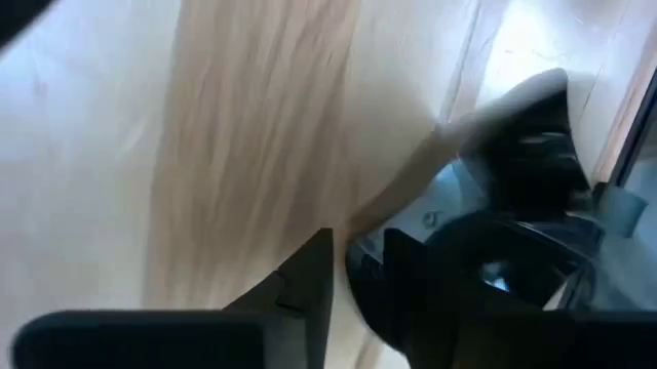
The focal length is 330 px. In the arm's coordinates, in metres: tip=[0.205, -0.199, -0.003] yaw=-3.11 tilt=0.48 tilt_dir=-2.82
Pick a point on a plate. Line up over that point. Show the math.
Plate: at (503, 256)
Going straight down, the gripper lands at: (352, 240)
Gap right in the picture ≈ 0.072 m
Gap up in the picture ≈ -0.018 m
Picture right, in the arm's axes = (cos(yaw), sin(yaw)) = (cos(-3.11), sin(-3.11)) = (-1.000, -0.032)
Picture up, in the arm's axes = (-sin(yaw), cos(yaw)) = (0.032, -1.000)
Move = gap right × picture right + gap up × picture up = 0.072 × (-1.000, -0.032) + (-0.018) × (0.032, -1.000) = (-0.073, 0.016) m
Target = tip + move = (0.205, -0.199) + (-0.073, 0.016) = (0.132, -0.183) m
Length of the move = √((-0.073)² + 0.016²) = 0.075 m
Already lined up (within 0.02 m)? 0.075 ≥ 0.02, so no
